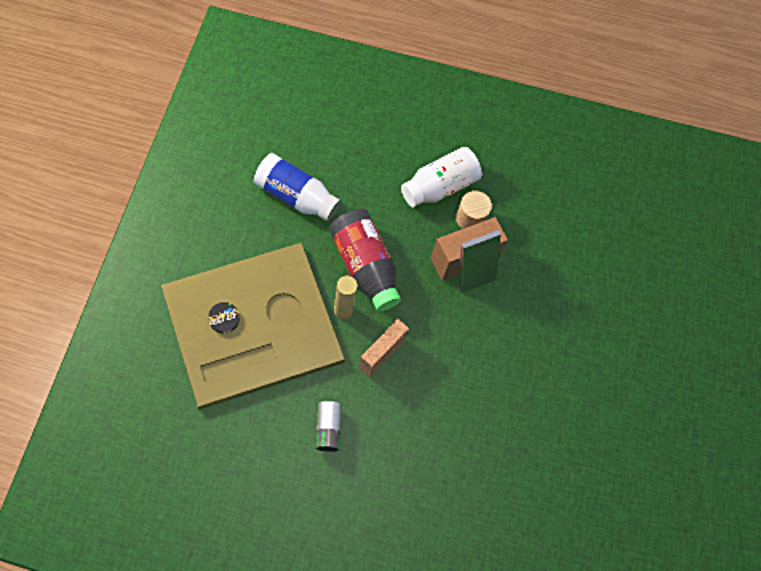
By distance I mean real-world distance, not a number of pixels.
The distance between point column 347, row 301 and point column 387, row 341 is 62 mm.
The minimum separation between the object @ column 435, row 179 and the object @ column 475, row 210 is 15 mm.
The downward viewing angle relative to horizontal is 68 deg.
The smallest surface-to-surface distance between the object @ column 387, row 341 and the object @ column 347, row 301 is 49 mm.
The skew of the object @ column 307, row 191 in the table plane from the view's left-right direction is 32 deg.
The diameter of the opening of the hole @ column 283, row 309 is 41 mm.
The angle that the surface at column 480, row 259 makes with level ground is 74 deg.
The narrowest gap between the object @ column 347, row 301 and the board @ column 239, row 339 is 9 mm.
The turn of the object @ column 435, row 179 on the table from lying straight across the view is 31 deg.
